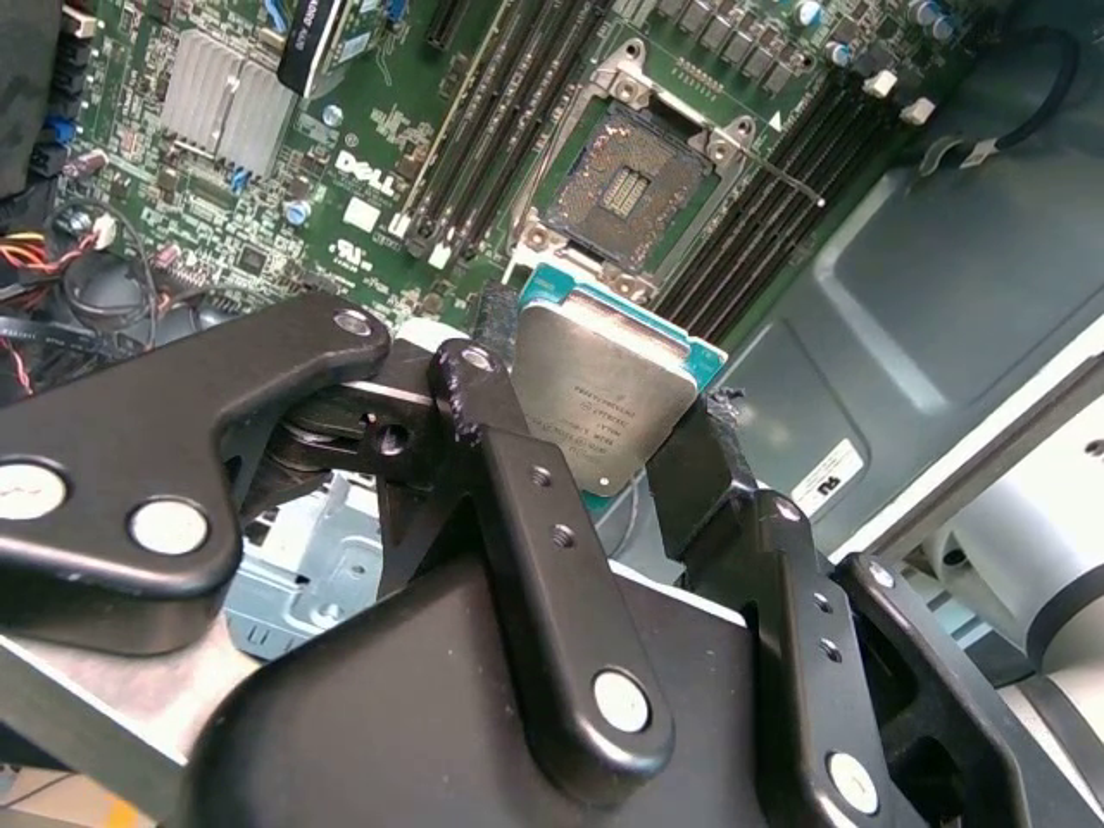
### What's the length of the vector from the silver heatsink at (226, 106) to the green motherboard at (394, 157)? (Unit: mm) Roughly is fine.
67

